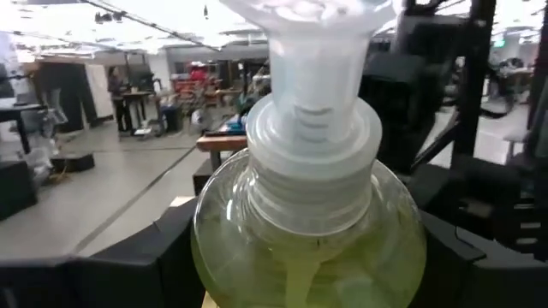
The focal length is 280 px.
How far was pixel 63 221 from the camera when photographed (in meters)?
2.588

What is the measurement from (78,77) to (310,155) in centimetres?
601.2

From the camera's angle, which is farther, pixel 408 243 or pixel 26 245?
pixel 26 245

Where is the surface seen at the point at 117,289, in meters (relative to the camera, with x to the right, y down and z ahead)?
(-0.026, 0.022, 0.044)

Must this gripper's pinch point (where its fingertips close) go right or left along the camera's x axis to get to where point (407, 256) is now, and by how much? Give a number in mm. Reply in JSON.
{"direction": "right", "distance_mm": 24}

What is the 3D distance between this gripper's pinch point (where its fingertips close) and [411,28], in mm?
206

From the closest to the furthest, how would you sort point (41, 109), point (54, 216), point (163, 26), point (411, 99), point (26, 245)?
1. point (411, 99)
2. point (26, 245)
3. point (54, 216)
4. point (41, 109)
5. point (163, 26)

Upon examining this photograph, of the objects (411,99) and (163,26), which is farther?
(163,26)

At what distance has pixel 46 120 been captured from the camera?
12.698ft

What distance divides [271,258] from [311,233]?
1.2 centimetres

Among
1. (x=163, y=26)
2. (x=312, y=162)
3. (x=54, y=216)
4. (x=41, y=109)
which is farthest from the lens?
(x=163, y=26)

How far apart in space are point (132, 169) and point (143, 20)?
284.8cm

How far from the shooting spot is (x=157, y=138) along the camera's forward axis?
5393 mm

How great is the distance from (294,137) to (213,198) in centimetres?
3.1

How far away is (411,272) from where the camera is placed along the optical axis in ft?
0.233

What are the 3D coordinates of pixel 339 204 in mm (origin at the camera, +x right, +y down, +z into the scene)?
(16, 12, 68)

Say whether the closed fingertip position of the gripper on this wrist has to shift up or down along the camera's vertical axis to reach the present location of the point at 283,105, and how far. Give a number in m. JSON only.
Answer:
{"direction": "up", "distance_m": 0.031}

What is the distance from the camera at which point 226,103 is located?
18.515 ft

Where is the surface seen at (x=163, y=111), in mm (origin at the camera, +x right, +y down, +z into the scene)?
(-2197, -877, 5438)

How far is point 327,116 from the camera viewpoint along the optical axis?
0.064 metres

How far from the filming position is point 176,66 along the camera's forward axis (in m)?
5.361

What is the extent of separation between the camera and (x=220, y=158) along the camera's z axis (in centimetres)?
178.4

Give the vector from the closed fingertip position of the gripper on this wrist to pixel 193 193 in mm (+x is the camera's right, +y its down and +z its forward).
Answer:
(-920, 396, 2943)

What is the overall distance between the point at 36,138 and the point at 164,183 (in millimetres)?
2047

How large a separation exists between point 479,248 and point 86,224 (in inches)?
121.79

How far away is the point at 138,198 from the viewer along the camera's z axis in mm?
2977

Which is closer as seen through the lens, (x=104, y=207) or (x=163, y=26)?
(x=104, y=207)
